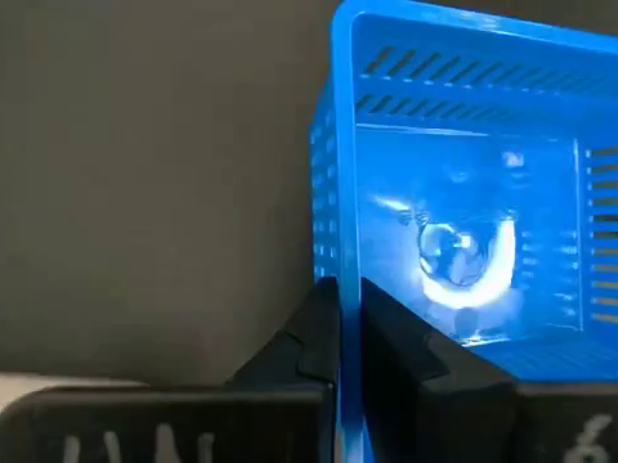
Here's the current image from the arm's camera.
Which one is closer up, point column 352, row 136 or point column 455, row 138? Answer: Point column 352, row 136.
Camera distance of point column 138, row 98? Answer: 189 mm.
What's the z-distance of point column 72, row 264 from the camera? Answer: 173 mm.
